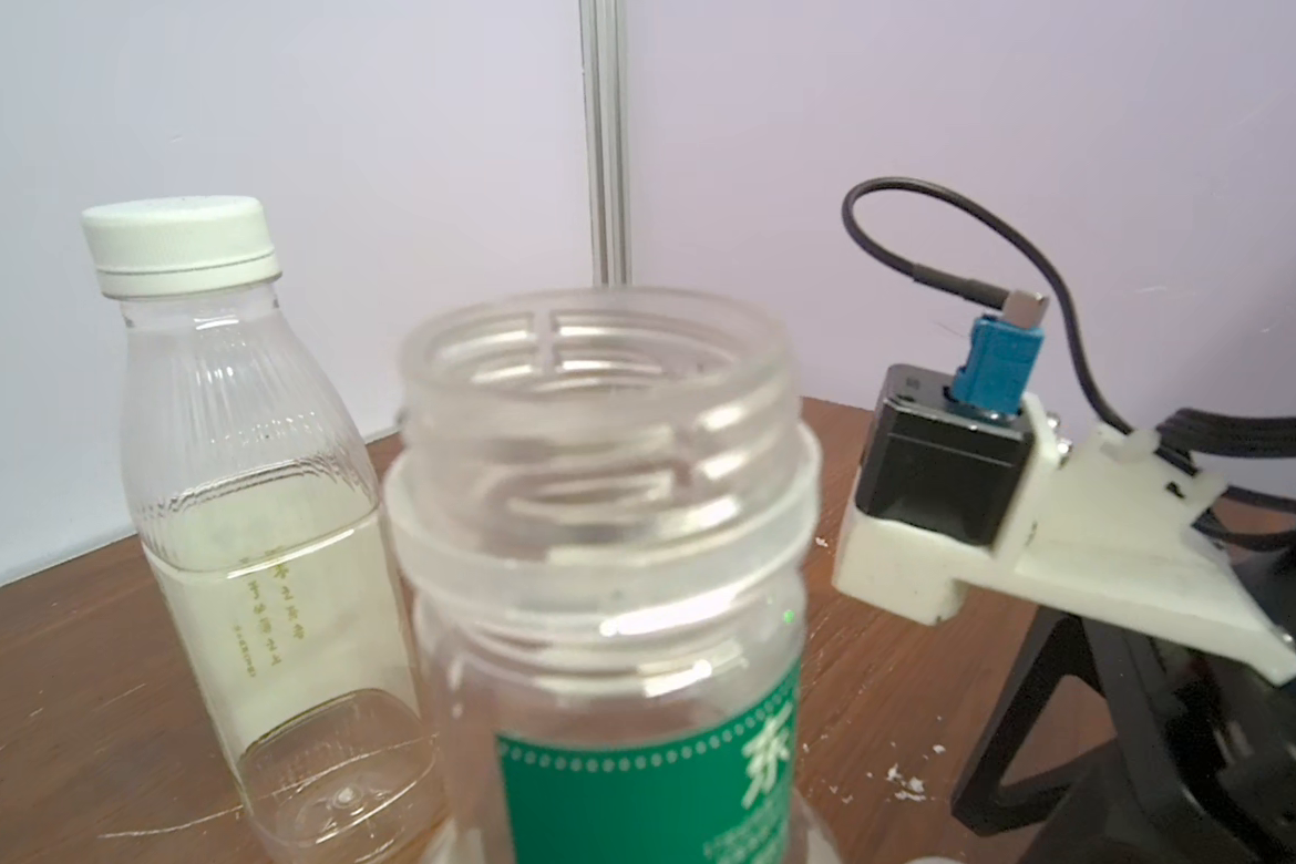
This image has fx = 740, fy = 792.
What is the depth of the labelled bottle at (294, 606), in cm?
21.3
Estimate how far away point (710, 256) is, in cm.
71.9
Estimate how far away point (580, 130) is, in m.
0.728
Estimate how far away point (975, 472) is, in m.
0.153
